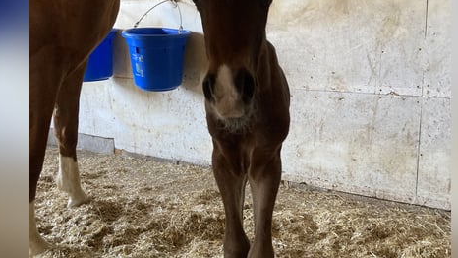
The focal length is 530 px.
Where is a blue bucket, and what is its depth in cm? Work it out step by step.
Location: (156, 56)
Endpoints: (149, 28), (165, 90)
Span in the image = sqrt((165 - 149)^2 + (90 - 28)^2) = 64 px
Physical span ≈ 26.0 cm
Distance = focal length * physical span / span in the image = 530 * 26.0 / 64 = 215.3 cm
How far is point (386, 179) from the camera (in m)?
1.971
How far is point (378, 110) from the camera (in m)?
1.947
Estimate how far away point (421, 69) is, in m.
1.846
